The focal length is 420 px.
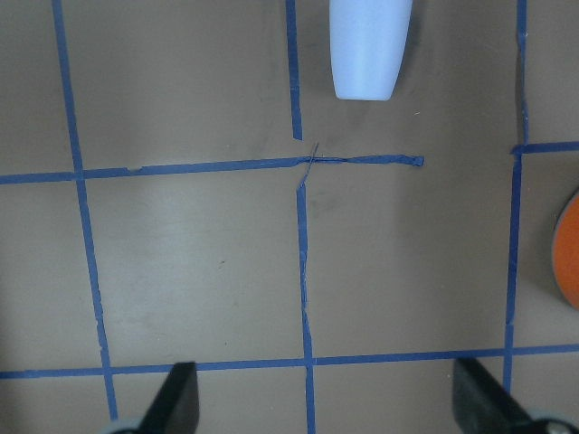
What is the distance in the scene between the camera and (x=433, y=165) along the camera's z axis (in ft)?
1.497

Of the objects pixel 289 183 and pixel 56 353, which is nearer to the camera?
pixel 289 183

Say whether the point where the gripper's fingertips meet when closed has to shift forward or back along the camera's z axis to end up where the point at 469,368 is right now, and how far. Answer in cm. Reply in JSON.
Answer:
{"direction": "back", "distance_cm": 2.6}

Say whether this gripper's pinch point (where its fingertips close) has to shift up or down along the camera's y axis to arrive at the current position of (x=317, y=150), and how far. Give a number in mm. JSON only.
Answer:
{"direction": "up", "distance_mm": 131}

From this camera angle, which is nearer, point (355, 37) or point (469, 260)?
point (355, 37)

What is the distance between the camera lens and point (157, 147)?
45.7cm

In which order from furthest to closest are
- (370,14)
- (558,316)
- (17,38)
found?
(558,316) → (17,38) → (370,14)

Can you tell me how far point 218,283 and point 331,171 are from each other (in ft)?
0.596

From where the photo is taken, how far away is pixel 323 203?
466 mm

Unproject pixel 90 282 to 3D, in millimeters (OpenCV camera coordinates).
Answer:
(-232, 74, 487)

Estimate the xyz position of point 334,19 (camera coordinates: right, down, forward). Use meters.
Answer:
(0.040, -0.185, 0.389)

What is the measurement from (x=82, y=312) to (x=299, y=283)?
0.258m

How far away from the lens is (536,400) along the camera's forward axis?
1.661ft

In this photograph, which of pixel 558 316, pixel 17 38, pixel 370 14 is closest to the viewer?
pixel 370 14

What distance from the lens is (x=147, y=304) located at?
491mm

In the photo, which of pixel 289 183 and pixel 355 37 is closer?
pixel 355 37

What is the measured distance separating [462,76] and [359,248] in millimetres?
212

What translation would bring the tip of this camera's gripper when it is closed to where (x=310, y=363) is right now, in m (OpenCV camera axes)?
(0.012, 0.115, 0.341)

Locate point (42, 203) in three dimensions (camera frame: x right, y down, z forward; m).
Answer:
(-0.278, -0.016, 0.471)

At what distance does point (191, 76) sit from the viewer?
0.443 m

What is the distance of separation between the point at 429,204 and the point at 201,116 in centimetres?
26.7

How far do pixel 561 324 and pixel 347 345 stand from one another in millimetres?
250

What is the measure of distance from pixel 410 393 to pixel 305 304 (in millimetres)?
171

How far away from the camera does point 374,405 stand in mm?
510

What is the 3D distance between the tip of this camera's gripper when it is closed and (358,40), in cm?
31.2

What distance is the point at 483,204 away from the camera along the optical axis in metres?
0.463

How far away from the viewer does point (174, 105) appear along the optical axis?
44.8 cm
